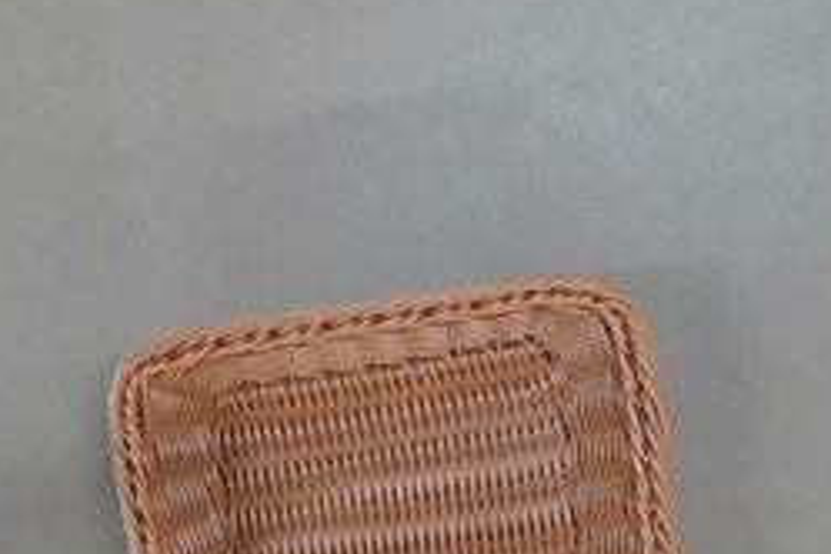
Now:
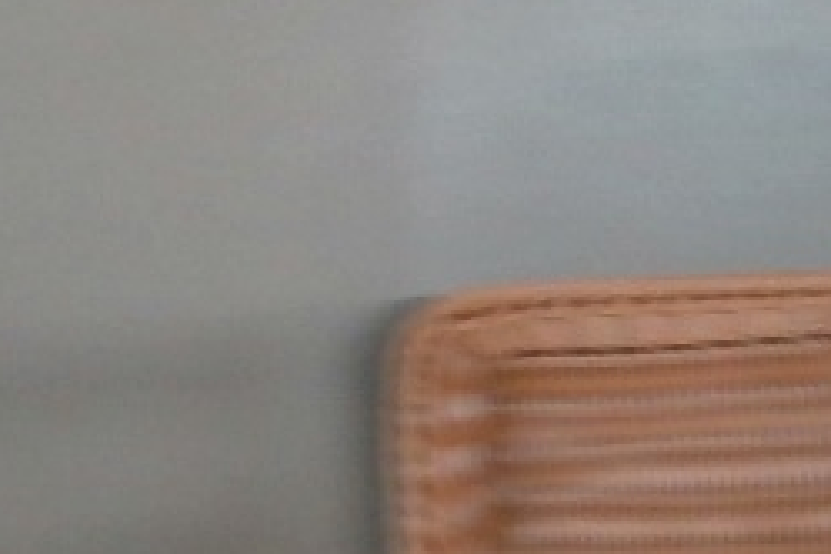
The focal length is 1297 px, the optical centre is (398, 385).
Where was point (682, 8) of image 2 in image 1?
[345, 65]
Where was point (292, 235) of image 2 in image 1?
[27, 302]
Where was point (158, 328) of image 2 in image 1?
out of view
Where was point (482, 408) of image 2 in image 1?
[207, 440]
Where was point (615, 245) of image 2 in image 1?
[313, 282]
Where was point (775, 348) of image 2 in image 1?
[466, 360]
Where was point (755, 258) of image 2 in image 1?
[440, 281]
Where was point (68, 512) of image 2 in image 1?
out of view
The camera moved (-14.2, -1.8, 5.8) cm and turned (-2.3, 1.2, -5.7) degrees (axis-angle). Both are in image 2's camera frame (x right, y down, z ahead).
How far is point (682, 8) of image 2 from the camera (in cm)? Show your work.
Match in image 1: (345, 65)
Lens distortion: small
Corrected for the turn = (345, 65) rotated by (2.3, -1.2, 5.7) degrees = (352, 4)
Disparity in x = 352 - 682 = -330 px
Pixels from centre = 352 - 398 = -46 px
Depth = (focal length · move right - pixels from centre · move ahead) / disparity = (1297 · (-14.2) - (-46) · 5.8) / (-330) = (-18417.4 - (-266.8)) / (-330) = -18150.6 / (-330) = 55.0 cm
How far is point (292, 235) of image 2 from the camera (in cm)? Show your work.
Match in image 1: (27, 302)
Lens distortion: small
Corrected for the turn = (27, 302) rotated by (2.3, -1.2, 5.7) degrees = (9, 211)
Disparity in x = 9 - 292 = -283 px
Pixels from centre = 9 - 398 = -389 px
Depth = (focal length · move right - pixels from centre · move ahead) / disparity = (1297 · (-14.2) - (-389) · 5.8) / (-283) = (-18417.4 - (-2256.2)) / (-283) = -16161.2 / (-283) = 57.1 cm
